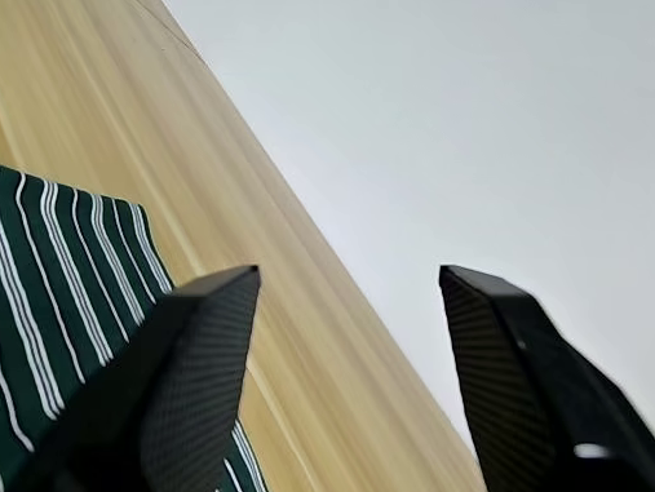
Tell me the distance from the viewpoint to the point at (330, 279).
I'd say 58.7 cm.
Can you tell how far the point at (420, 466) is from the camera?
The camera is 46.7 cm from the point at (420, 466).
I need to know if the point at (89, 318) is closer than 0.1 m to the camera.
no
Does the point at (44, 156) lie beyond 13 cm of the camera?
yes
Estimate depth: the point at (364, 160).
Approximately 61.5 cm.
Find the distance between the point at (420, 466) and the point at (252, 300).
~46.5 cm
